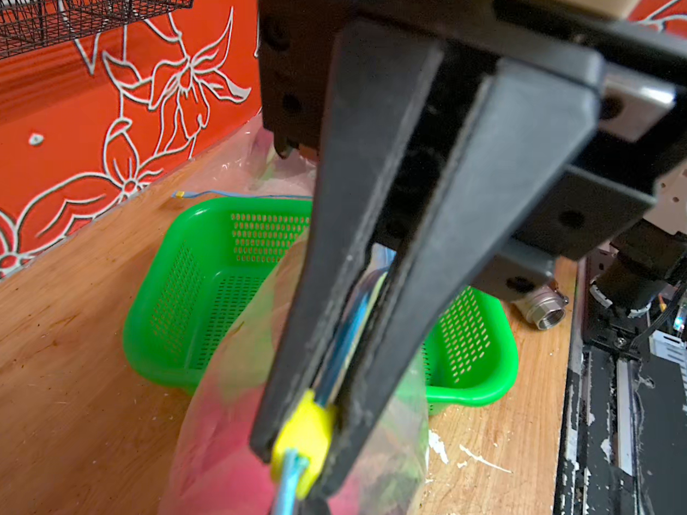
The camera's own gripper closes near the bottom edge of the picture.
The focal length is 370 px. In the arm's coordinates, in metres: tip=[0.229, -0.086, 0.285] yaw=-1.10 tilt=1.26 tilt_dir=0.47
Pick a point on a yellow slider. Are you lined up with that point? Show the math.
Yellow slider: pixel (303, 438)
Spot straight below the gripper: (295, 492)
Error right in the picture ≈ 0.002 m
Error up in the picture ≈ -0.004 m
Picture right, in the arm's axes = (cos(yaw), sin(yaw)) = (cos(-1.10), sin(-1.10)) = (0.454, -0.891)
Picture up, in the arm's axes = (-sin(yaw), cos(yaw)) = (0.891, 0.454)
Move = error right × picture right + error up × picture up = 0.002 × (0.454, -0.891) + (-0.004) × (0.891, 0.454) = (-0.003, -0.004) m
Goal = tip + move = (0.229, -0.086) + (-0.003, -0.004) = (0.226, -0.090) m
Length of the move = √((-0.003)² + (-0.004)²) = 0.005 m
Lined up (within 0.02 m)? 0.005 < 0.02, so yes
